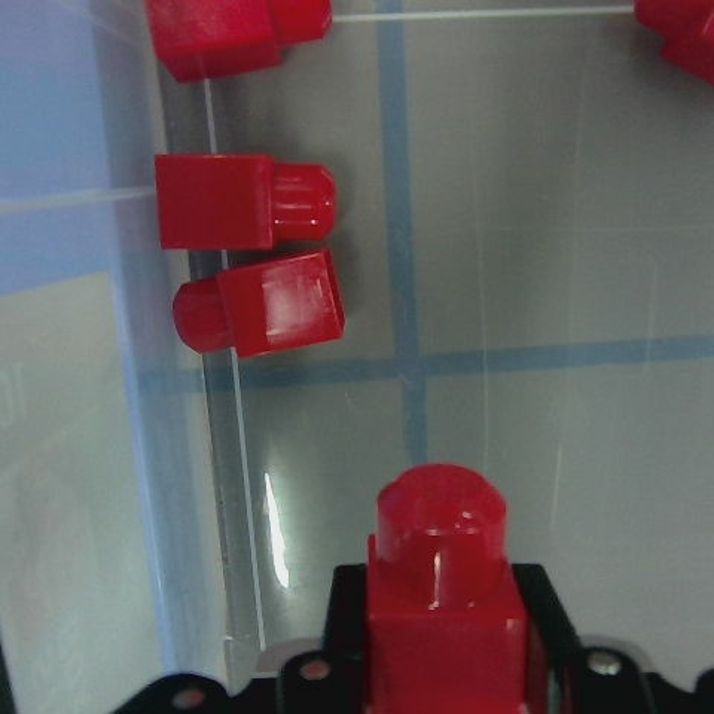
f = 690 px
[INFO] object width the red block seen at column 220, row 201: 0.030 m
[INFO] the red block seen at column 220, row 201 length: 0.059 m
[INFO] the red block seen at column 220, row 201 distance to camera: 0.227 m
